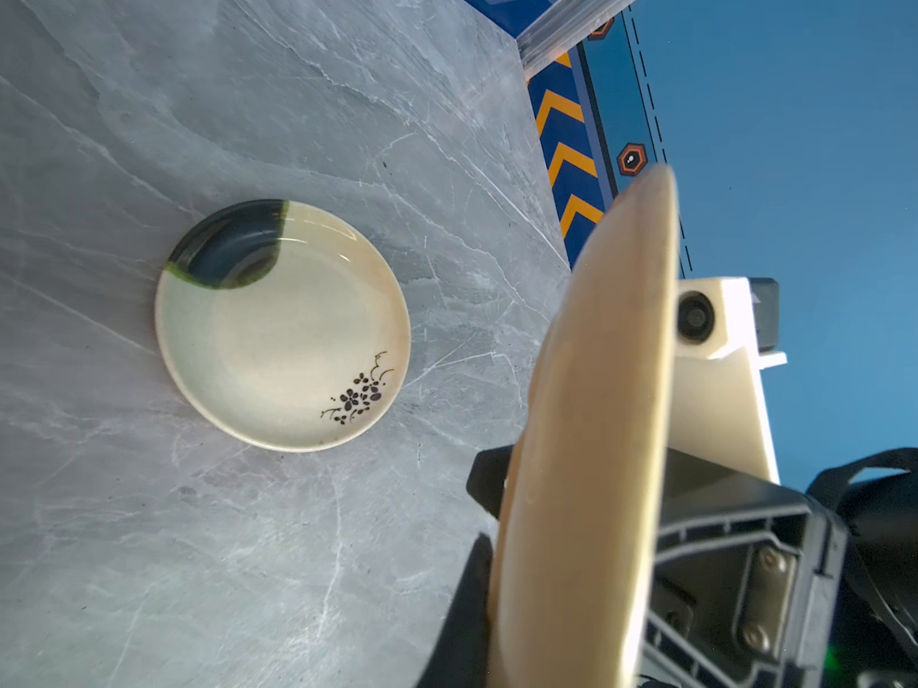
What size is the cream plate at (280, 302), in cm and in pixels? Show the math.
Actual span ≈ 14.6 cm
Edges: (212, 421), (354, 229)
Span in pixels = √((354 - 212)² + (421 - 229)²) = 239 px
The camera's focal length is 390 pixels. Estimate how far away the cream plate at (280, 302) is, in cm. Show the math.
Distance from the camera = focal length · actual span / span in pixels = 390 · 14.6 / 239 = 23.8 cm
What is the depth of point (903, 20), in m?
0.398
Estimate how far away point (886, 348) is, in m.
0.446
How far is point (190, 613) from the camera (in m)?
0.196
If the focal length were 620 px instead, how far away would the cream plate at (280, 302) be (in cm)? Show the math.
Distance from the camera = focal length · actual span / span in pixels = 620 · 14.6 / 239 = 37.9 cm
